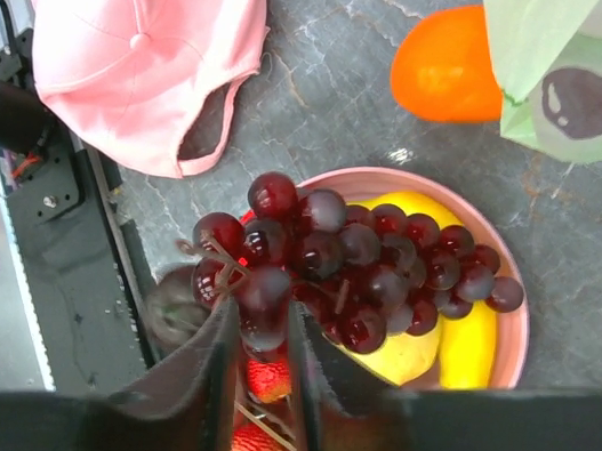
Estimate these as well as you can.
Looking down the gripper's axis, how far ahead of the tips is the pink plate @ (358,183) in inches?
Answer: Approx. 5.9 inches.
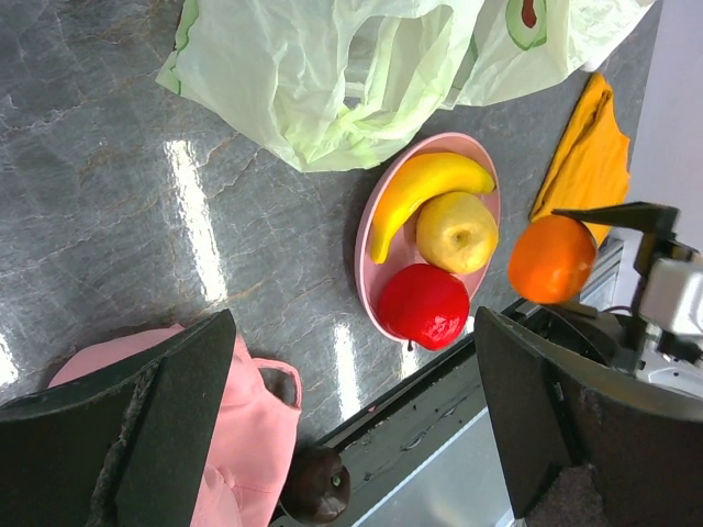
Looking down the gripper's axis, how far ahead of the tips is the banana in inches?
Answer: Approx. 7.6 inches.
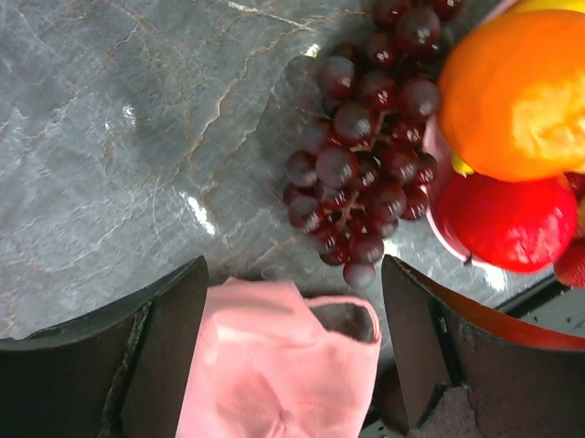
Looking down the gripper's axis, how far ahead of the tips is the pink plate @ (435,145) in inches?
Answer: Approx. 3.8 inches.
